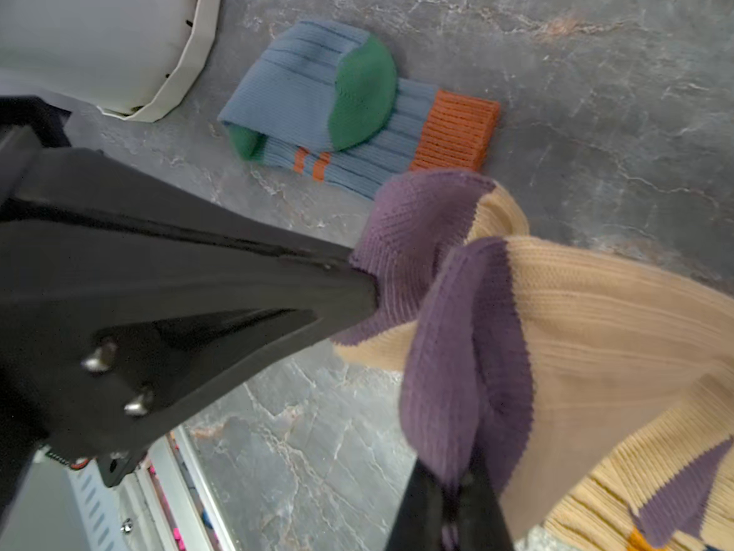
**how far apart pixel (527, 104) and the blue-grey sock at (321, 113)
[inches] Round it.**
5 in

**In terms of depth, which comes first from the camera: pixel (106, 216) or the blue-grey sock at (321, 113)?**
Pixel (106, 216)

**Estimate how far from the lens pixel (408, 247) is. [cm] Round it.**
13 cm

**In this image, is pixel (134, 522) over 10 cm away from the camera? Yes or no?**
Yes

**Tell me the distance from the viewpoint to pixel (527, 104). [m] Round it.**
0.20 m

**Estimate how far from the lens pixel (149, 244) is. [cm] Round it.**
11 cm

